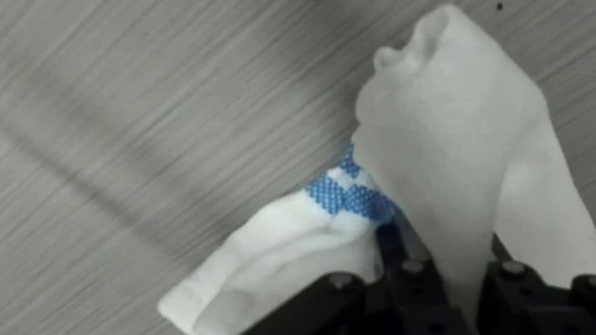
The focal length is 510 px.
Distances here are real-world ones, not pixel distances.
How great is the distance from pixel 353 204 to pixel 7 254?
5.29 inches

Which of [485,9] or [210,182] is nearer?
[485,9]

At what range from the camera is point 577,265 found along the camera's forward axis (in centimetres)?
16.9

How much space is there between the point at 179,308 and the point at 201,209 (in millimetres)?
48

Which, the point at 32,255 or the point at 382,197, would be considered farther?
the point at 32,255

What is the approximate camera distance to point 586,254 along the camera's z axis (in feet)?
0.557

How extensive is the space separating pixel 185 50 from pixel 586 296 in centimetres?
12.7

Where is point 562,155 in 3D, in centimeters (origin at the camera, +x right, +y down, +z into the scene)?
(8.6, -0.4, 16.0)

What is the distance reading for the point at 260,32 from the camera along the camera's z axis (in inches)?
5.98

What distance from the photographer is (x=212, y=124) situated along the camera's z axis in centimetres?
16.9

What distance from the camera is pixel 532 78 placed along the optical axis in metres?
0.153

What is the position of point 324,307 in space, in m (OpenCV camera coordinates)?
(0.006, 0.030, 0.108)

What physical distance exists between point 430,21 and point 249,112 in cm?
6.2

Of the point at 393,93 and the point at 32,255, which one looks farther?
the point at 32,255

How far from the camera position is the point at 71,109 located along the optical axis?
0.551ft

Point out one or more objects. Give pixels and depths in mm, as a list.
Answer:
- brushed grey metal counter (32, 30): 155 mm

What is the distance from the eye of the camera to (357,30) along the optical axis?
15.0 centimetres

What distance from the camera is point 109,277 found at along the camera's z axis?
0.207 m
